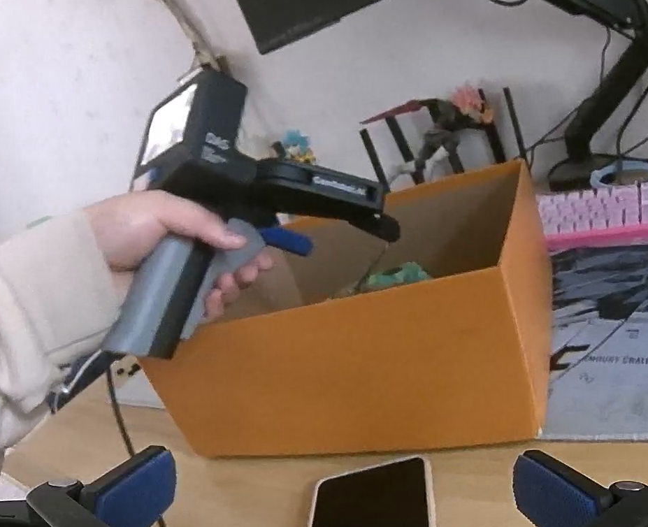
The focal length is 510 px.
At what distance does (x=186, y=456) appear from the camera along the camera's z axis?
0.439 m

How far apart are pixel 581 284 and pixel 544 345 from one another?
13.1cm

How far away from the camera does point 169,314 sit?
0.295 metres

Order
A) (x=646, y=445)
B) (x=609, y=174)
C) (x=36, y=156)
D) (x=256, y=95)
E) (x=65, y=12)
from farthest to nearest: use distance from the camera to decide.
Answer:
(x=36, y=156)
(x=65, y=12)
(x=256, y=95)
(x=609, y=174)
(x=646, y=445)

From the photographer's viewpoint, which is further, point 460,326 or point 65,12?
point 65,12

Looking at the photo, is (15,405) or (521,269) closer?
(15,405)

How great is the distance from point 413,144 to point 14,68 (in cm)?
141.2

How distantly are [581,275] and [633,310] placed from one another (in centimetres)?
8.9

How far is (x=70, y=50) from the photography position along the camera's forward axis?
1291 millimetres

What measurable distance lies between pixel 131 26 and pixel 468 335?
1.198 metres

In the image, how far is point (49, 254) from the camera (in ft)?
0.888

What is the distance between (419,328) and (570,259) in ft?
0.949

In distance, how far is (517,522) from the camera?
0.789 feet

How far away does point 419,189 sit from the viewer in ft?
1.668

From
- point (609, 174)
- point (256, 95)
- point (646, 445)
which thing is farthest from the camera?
point (256, 95)

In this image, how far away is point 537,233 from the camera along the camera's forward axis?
0.412 metres

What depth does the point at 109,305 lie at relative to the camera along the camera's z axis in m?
0.285

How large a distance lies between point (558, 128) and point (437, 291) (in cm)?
62.5

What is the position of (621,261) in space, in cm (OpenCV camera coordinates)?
(28.4, -0.9, 44.9)

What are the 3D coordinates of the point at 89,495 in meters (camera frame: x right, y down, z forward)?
(-0.047, 0.044, 0.088)

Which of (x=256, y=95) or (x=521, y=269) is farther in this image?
(x=256, y=95)

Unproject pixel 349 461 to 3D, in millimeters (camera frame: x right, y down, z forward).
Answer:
(18, 137, 347)

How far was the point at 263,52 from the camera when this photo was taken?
0.690 m
